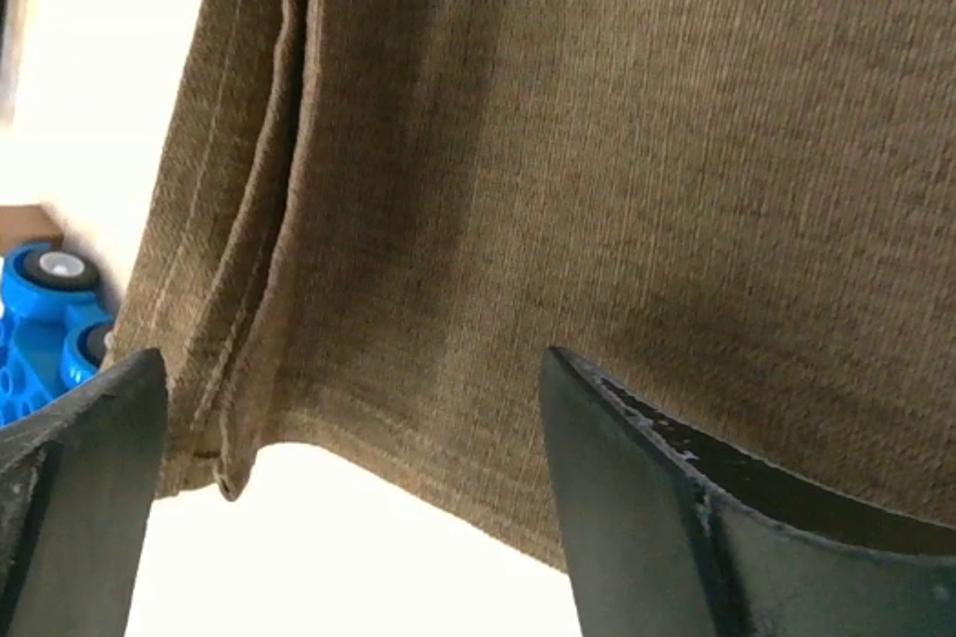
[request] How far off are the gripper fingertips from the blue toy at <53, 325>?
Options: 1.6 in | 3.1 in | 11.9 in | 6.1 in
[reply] 6.1 in
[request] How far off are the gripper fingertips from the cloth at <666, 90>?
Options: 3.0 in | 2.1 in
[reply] 3.0 in
